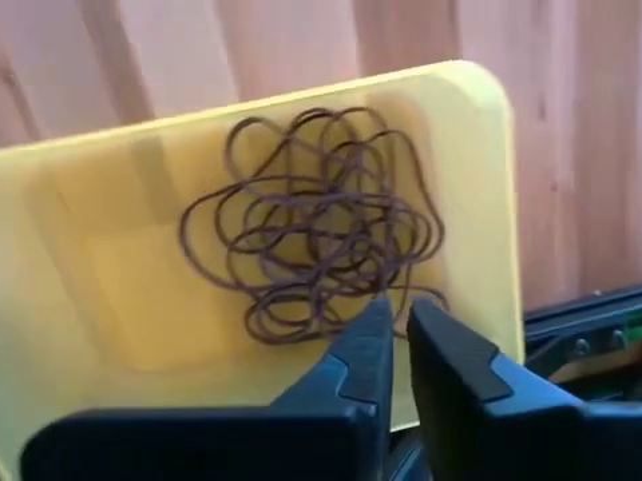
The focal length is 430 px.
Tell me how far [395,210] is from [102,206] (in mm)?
127

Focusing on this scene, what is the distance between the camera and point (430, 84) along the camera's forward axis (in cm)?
18.4

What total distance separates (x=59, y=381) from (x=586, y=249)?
0.26 m

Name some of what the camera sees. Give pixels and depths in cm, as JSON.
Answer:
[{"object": "yellow basket", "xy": [63, 254], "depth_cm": 19.9}]

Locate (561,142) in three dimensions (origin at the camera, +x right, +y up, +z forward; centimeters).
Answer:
(11.5, 4.7, 19.7)

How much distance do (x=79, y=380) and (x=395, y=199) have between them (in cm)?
16.8

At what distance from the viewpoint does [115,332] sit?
0.21 meters

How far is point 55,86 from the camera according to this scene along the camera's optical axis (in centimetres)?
17.7

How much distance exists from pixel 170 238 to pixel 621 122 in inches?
8.63

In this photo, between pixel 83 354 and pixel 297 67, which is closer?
pixel 297 67

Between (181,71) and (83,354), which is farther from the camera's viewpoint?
(83,354)

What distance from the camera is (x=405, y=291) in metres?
0.21

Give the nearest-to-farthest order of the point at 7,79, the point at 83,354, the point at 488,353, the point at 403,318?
the point at 488,353 < the point at 403,318 < the point at 7,79 < the point at 83,354

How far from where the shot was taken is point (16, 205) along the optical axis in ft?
0.62

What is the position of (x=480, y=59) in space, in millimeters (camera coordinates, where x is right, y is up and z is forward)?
(70, 79, 183)

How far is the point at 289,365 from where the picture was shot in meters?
0.21

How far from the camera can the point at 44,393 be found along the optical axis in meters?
0.19

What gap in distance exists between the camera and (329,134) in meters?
0.19
